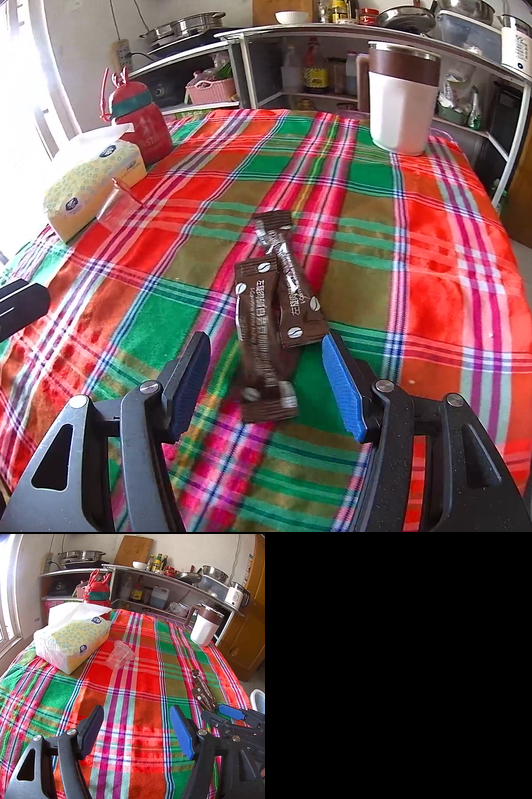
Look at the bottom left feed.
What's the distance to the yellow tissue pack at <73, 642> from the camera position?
0.180 m
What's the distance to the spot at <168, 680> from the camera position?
0.224 m
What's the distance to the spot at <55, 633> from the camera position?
0.168 m
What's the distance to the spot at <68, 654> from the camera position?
0.164 m
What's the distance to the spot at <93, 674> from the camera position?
0.198 m
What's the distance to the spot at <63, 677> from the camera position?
0.179 m
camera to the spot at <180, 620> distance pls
1.144 m
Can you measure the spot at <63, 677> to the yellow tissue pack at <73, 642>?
0.058 m
